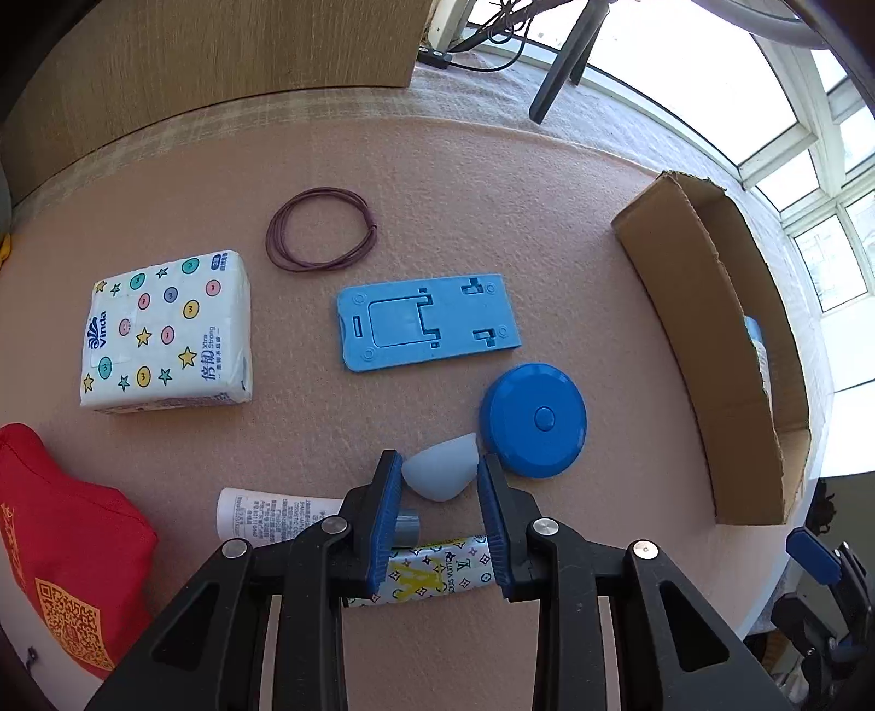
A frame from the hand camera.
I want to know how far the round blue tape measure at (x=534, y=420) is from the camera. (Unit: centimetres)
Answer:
13.4 cm
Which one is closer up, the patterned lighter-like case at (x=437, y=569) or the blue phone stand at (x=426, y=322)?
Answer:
The patterned lighter-like case
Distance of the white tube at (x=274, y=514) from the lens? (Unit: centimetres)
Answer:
10.0 cm
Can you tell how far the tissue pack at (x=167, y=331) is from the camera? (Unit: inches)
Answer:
3.4 in
